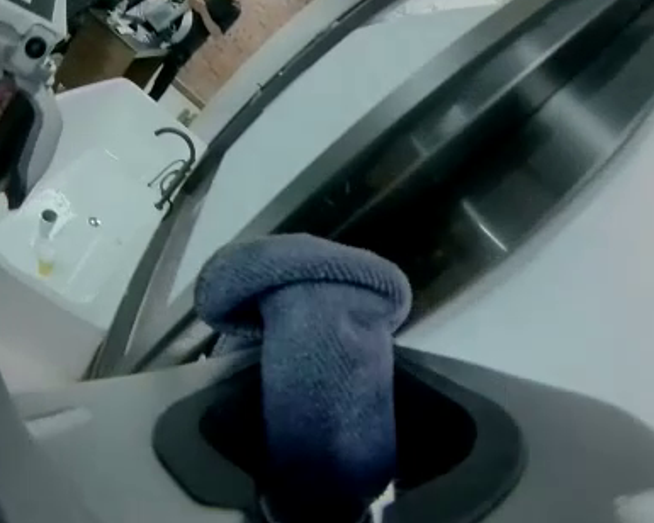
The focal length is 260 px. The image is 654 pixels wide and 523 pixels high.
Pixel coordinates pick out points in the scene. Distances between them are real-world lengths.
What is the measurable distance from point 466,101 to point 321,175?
144 mm

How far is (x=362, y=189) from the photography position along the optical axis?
0.655ft

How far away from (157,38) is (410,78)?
2.389m

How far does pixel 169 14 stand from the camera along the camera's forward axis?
1.278m

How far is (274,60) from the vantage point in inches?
75.09

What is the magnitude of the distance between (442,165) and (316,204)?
0.114 m

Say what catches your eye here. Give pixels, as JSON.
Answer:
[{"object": "bunched dark blue cloth", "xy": [308, 355]}]

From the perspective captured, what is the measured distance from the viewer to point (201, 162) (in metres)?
1.647

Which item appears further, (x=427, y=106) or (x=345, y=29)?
(x=345, y=29)

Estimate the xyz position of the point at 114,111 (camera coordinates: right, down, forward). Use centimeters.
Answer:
(-137.6, -89.4, 119.5)

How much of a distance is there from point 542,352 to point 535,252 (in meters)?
0.060

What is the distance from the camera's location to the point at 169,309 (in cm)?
36.0

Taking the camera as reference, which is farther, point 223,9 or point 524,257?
point 223,9

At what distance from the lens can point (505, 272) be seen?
0.140 meters

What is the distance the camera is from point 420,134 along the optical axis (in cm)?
18.2

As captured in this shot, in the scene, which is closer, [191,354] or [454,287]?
[454,287]

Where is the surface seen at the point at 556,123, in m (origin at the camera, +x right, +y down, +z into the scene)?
(0.173, -0.098, 0.132)

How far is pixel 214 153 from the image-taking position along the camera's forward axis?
1.629 m
